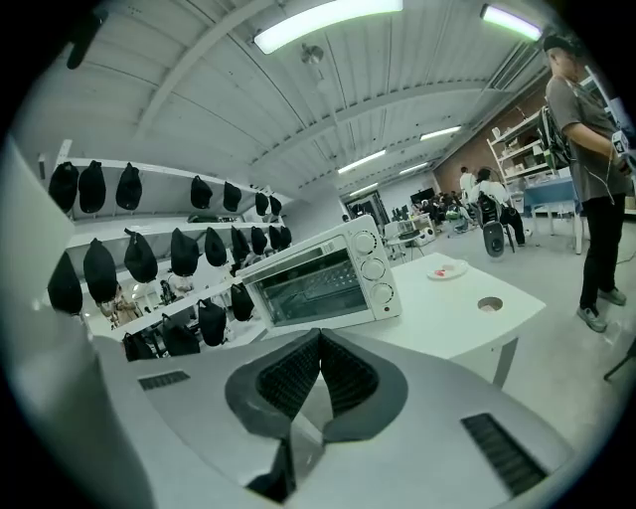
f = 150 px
Which sits closer to the camera, the spot at [296, 321] or the spot at [252, 139], in this frame?
the spot at [296, 321]

From this vantage point, how far off is the spot at [414, 217]? A rough figure will do. Write numbers in words.
thirteen feet

How far off is the spot at [253, 322] from whoever took this picture? A rough figure will do. Write numbers in words.
four feet

Could you tell me how far apart the spot at [253, 322] and the spot at [417, 135] really are? A rough figure will do. Write numbers in words.
seventeen feet

